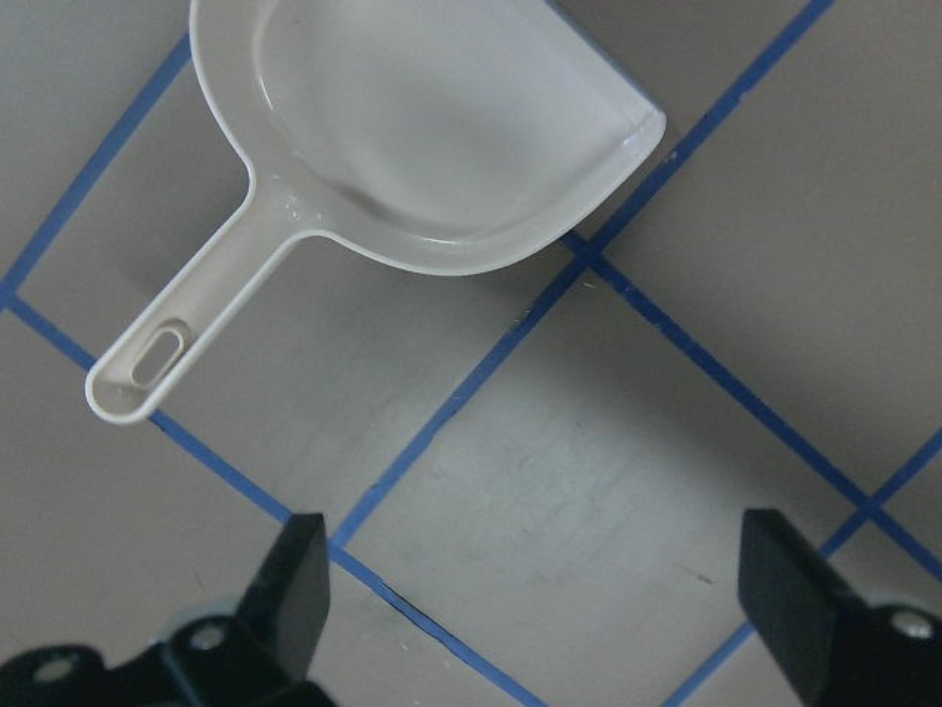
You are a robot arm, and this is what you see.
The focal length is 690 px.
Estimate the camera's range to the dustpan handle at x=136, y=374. About 12.4 inches.
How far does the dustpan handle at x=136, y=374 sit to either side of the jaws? 6.9 inches left.
